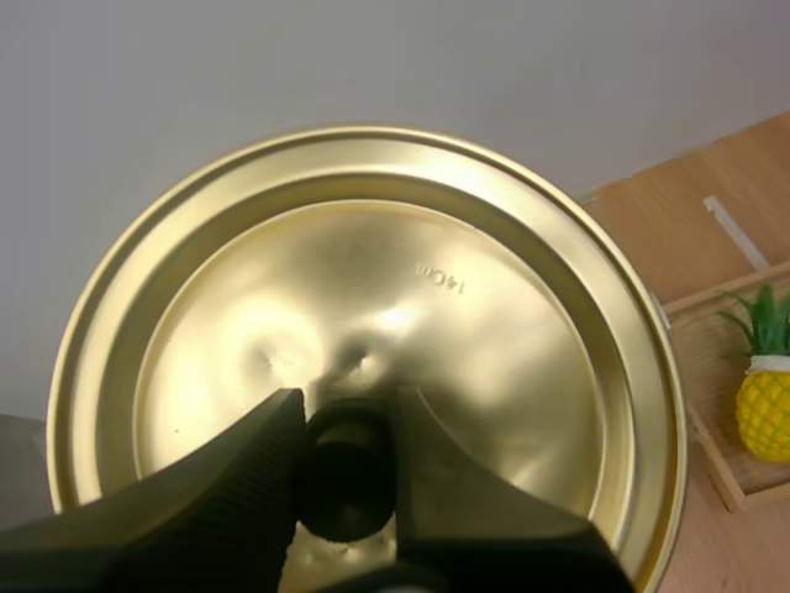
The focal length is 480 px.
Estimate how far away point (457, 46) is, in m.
0.307
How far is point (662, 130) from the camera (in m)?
0.449
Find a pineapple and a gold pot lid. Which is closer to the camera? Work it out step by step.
Pineapple: at (763, 394), depth: about 33.7 cm
Gold pot lid: at (336, 262), depth: about 14.7 cm
Depths: 14.7 < 33.7
Answer: gold pot lid
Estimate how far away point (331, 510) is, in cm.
10.8
